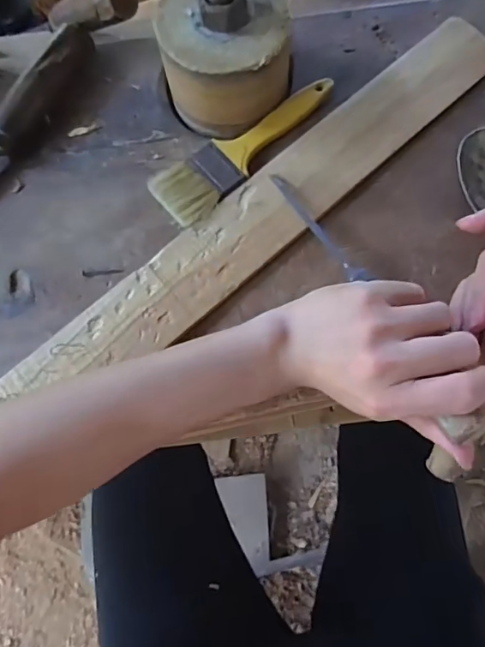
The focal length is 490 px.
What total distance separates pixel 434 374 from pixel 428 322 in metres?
0.03

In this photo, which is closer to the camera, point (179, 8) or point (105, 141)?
point (179, 8)

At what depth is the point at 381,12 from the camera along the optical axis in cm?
42.9

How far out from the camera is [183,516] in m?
0.60

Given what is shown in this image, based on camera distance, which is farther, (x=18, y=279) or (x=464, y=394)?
(x=18, y=279)

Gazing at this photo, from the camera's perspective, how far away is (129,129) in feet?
1.35

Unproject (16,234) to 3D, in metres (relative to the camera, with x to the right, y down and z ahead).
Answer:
(-0.179, -0.072, 0.392)

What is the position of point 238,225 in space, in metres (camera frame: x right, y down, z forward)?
(-0.003, -0.078, 0.379)

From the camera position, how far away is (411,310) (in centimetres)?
27.7

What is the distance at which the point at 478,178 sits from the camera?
1.252 ft

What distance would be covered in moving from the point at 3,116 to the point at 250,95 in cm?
19.9

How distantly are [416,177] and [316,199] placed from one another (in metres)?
0.09

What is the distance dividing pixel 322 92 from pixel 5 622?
3.845 feet

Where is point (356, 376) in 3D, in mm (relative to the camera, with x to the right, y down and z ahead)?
(64, 29, 272)

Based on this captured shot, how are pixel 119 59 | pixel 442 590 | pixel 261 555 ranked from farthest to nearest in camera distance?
pixel 261 555 → pixel 442 590 → pixel 119 59

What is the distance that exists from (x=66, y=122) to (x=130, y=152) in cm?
6.6

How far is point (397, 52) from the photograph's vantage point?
414mm

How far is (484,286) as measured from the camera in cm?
31.0

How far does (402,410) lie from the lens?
0.26 m

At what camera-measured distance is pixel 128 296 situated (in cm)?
36.9

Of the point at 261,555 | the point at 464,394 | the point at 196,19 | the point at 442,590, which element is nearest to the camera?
the point at 464,394

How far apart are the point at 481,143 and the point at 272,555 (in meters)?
0.90
